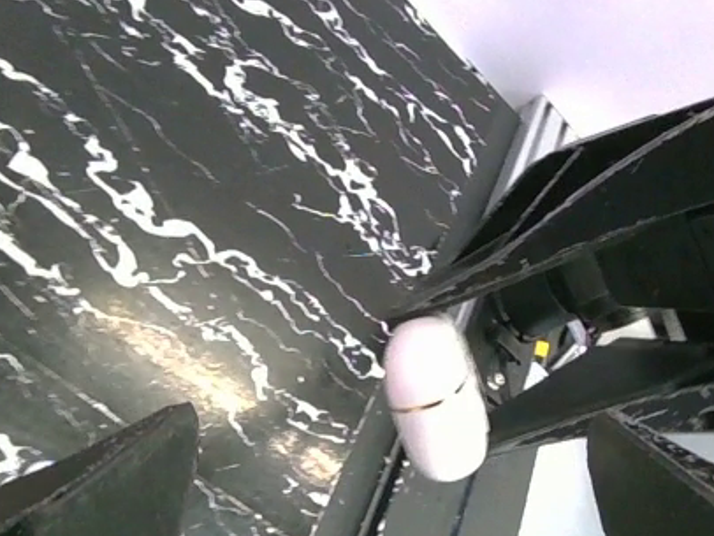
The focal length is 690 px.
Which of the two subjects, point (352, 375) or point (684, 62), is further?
point (684, 62)

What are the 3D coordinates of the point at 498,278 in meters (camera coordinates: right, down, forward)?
(0.040, 0.003, 0.192)

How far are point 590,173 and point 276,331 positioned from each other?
27.7cm

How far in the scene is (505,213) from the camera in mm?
227

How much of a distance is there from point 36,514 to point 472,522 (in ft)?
1.453

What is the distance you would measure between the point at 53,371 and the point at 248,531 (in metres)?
0.138

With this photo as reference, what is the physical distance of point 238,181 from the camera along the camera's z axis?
48.2 cm

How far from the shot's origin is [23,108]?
409 millimetres

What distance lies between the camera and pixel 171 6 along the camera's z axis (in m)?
0.509

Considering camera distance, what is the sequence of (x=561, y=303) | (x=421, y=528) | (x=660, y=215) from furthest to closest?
(x=561, y=303) > (x=421, y=528) > (x=660, y=215)

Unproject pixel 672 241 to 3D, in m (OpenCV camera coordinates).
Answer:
(0.094, -0.008, 0.200)

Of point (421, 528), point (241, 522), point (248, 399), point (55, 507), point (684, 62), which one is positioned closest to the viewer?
point (55, 507)

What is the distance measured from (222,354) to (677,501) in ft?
1.148

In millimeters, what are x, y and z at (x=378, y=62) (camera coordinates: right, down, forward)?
(21, -183, 634)

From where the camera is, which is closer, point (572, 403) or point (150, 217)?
point (572, 403)

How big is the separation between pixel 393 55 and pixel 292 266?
10.63 inches

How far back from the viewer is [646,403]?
18.6cm

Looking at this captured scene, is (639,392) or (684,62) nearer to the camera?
(639,392)

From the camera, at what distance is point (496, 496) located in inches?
19.83

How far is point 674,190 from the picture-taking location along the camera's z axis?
0.543 feet

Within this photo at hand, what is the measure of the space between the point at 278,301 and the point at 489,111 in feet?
1.205

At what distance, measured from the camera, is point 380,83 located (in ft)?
2.046

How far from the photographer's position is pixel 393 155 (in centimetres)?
59.6
